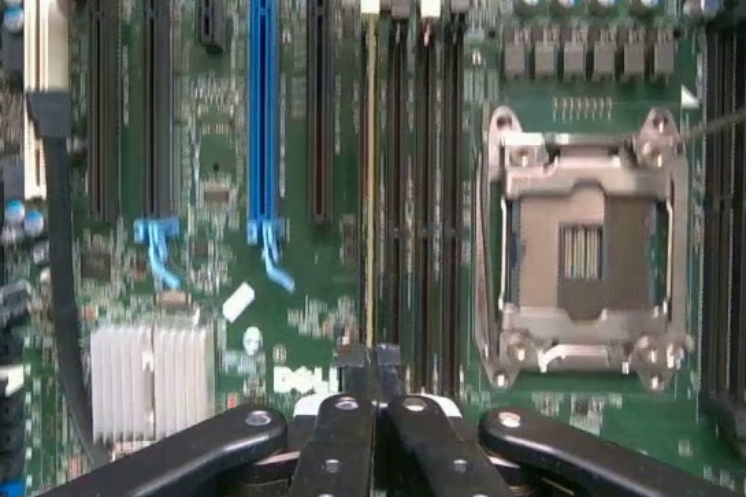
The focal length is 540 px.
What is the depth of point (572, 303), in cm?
19.4
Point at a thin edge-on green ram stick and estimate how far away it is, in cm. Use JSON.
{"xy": [368, 164], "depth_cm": 19.7}
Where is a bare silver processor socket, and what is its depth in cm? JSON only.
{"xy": [579, 247], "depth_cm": 19.4}
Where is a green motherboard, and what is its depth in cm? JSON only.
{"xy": [211, 122], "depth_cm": 20.5}
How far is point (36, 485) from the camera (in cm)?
21.2
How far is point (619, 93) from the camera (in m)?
0.195
